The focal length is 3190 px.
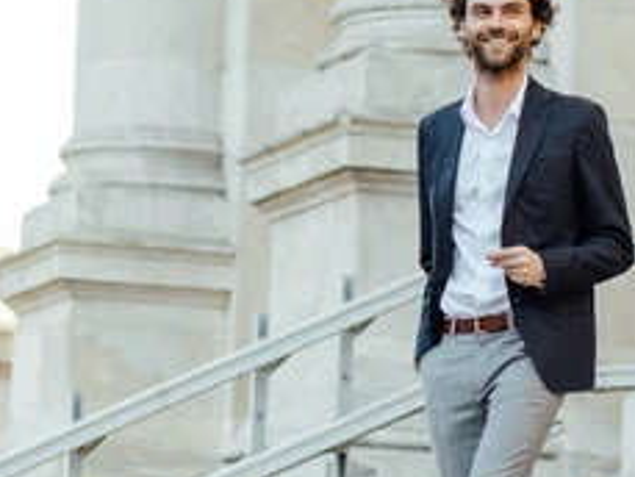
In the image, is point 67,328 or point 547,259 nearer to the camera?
point 547,259

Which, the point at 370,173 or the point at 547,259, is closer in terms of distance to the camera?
the point at 547,259

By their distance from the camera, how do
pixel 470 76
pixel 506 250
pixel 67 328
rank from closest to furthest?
pixel 506 250 < pixel 470 76 < pixel 67 328

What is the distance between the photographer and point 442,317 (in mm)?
6971

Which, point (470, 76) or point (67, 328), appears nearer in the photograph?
point (470, 76)

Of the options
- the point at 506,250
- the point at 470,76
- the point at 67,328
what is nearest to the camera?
the point at 506,250

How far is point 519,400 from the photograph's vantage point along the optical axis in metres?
6.73

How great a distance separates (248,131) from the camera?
18664 mm

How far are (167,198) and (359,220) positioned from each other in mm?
3827

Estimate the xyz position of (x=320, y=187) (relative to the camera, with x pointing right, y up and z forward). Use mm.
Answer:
(13, 245, 15292)

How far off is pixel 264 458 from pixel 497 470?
2.68 metres

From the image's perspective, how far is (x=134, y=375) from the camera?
18.4m

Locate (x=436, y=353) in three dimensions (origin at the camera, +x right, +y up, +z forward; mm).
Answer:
(259, -250, 6937)

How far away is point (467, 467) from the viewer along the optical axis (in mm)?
6841

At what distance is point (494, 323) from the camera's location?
6.83 metres

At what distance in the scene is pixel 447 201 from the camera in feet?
22.9

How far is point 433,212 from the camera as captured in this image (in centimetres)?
701

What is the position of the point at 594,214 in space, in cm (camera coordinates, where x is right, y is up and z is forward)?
(59, 5, 687)

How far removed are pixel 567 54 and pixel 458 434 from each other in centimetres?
851

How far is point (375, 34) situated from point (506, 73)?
28.0 ft

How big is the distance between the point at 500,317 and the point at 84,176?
12.2 metres

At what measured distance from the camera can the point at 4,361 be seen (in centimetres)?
2331

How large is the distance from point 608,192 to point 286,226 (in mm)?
9014
